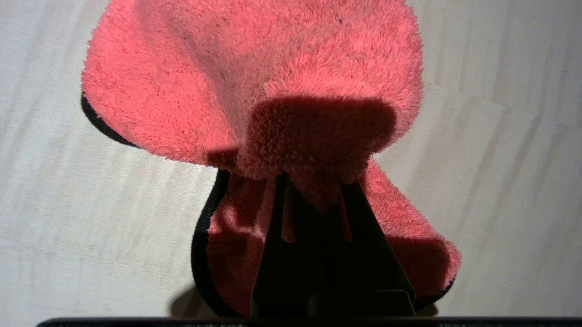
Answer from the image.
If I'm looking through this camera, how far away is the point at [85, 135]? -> It's 15.1 centimeters away.
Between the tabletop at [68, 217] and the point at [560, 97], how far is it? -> roughly 28.4 centimeters
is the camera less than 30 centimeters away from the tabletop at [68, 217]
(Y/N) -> Y
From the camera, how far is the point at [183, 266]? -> It's about 15.8 centimeters away.
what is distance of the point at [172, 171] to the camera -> The point at [172, 171] sits about 15.5 centimeters away.
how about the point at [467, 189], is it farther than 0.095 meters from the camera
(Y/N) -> Y
